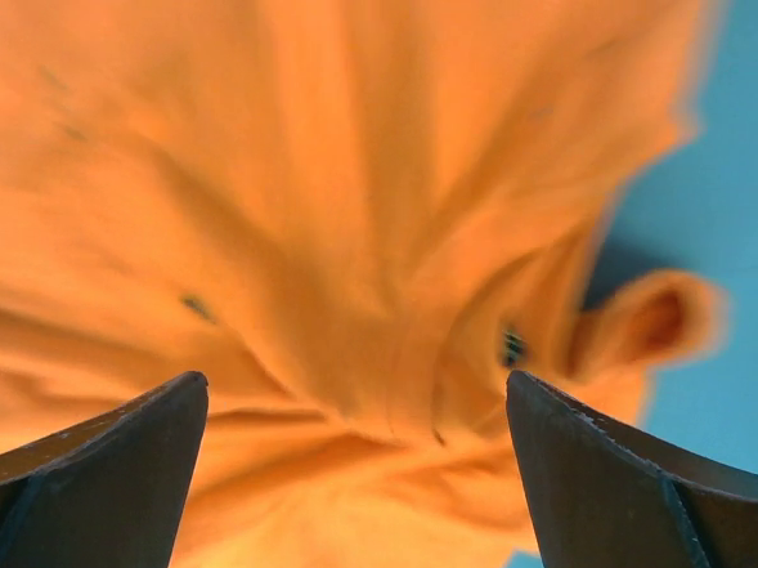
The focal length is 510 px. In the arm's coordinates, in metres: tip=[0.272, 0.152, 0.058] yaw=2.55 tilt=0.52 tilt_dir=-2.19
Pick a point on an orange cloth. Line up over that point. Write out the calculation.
Orange cloth: at (306, 202)
Spot straight below the gripper: (355, 333)
Gap right in the image ≈ -0.016 m
Gap up in the image ≈ 0.047 m
Image right, in the arm's axes = (cos(yaw), sin(yaw)) = (cos(2.55), sin(2.55)) = (-0.830, 0.558)
Image up, in the arm's axes = (-sin(yaw), cos(yaw)) = (-0.558, -0.830)
Move = gap right × image right + gap up × image up = -0.016 × (-0.830, 0.558) + 0.047 × (-0.558, -0.830) = (-0.013, -0.048) m
New position = tip + move = (0.272, 0.152) + (-0.013, -0.048) = (0.259, 0.104) m
Length of the move = √((-0.013)² + (-0.048)²) = 0.050 m
Lined up to begin with (within 0.02 m)? 0.050 ≥ 0.02, so no
